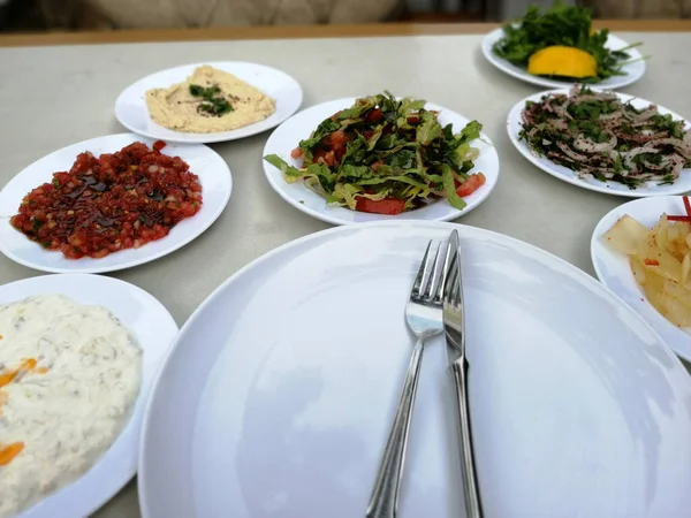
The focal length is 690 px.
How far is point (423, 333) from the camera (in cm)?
40.9
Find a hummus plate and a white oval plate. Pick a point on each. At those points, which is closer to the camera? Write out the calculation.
Hummus plate: pixel (205, 127), depth ~ 59.7 cm
White oval plate: pixel (356, 216), depth ~ 50.5 cm
Compare the depths: 50.5 < 59.7
Answer: white oval plate
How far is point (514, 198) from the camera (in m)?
0.554
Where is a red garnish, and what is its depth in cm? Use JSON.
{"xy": [380, 206], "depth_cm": 51.1}
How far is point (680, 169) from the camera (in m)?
0.549
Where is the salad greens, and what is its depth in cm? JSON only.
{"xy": [385, 157], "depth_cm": 54.0}
